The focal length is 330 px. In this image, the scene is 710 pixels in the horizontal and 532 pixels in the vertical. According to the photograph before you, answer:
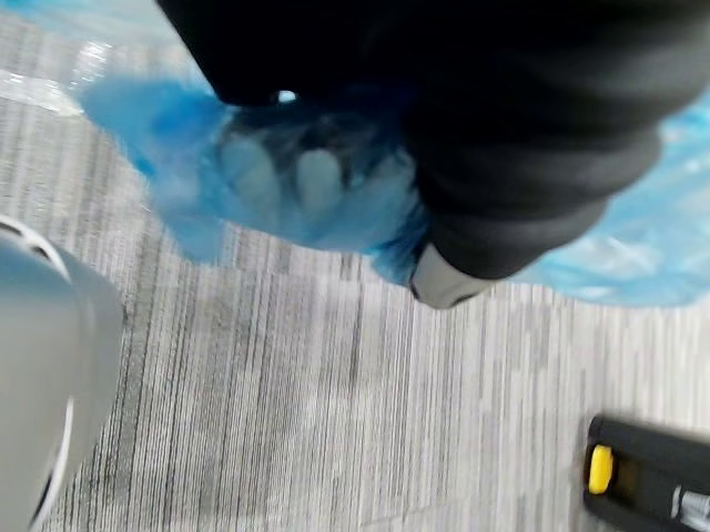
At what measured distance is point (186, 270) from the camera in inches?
19.16

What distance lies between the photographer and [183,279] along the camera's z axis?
485mm

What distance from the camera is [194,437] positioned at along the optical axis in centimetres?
49.1

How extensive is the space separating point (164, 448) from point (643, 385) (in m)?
1.413

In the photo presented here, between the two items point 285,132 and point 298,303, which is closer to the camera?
point 285,132

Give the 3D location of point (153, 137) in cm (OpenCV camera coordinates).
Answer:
(-5.8, -3.8, 9.3)

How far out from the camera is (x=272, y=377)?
0.547m

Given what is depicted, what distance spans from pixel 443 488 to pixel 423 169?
82.4cm

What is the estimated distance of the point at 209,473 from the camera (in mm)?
500

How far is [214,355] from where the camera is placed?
0.506m

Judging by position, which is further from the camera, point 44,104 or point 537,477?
point 537,477

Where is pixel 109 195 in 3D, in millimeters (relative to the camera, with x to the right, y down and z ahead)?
(-337, -105, 441)

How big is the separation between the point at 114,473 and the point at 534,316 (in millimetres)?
903

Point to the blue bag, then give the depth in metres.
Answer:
(254,188), 0.088 metres

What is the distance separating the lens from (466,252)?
0.074 metres

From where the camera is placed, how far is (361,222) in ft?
0.305

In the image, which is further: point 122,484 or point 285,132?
point 122,484

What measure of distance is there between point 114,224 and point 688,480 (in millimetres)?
1253
